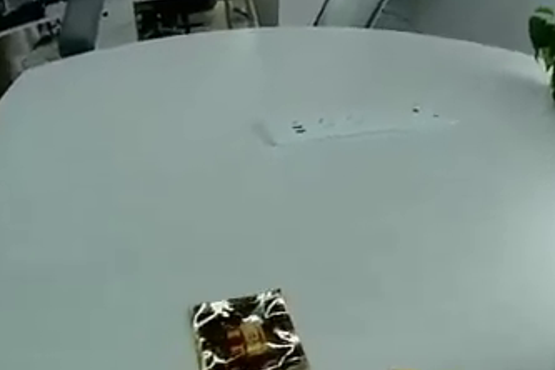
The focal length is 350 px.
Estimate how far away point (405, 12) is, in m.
2.575
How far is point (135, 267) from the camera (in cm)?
25.3
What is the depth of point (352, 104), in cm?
47.1
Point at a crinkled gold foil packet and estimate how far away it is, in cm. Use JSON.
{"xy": [250, 347], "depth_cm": 20.5}
